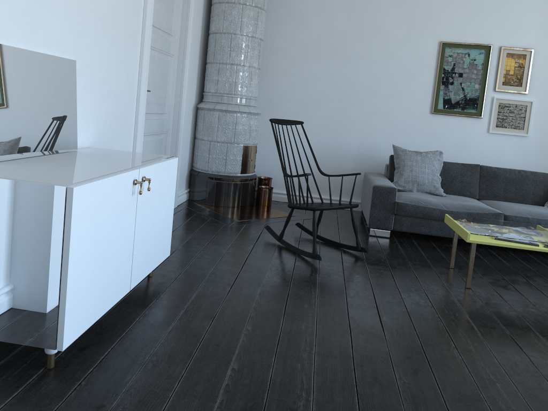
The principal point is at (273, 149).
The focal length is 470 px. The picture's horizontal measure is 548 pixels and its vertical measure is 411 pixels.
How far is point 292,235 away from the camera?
413cm

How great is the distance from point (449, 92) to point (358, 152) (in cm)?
122

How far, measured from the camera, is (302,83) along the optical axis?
550 cm

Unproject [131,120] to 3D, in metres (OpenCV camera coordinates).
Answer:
(-1.06, -0.22, 3.50)

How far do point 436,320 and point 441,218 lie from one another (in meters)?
1.78

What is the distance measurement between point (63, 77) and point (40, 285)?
121 cm

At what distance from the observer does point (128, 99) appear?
3404 mm

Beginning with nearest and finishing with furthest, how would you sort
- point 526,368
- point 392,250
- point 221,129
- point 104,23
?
point 526,368, point 104,23, point 392,250, point 221,129

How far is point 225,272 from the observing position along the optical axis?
3049mm

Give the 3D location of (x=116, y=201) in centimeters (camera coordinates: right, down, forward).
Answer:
(-69, 23, 206)

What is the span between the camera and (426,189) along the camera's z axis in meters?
4.73

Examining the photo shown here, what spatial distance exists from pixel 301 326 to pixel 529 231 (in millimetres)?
8673

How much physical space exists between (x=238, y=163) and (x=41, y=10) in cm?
296

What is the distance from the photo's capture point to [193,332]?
7.28ft

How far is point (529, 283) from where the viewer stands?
11.4 feet

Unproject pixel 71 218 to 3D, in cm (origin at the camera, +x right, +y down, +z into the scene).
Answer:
(-73, 25, 169)

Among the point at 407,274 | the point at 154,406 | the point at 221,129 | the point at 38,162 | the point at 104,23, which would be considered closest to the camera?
the point at 154,406

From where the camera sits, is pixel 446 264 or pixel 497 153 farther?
pixel 497 153

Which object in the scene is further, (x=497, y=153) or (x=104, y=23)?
(x=497, y=153)

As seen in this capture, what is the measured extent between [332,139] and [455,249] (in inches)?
86.6

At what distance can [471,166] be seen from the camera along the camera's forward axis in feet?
16.4

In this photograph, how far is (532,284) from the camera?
3.45 m

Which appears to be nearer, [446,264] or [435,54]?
[446,264]
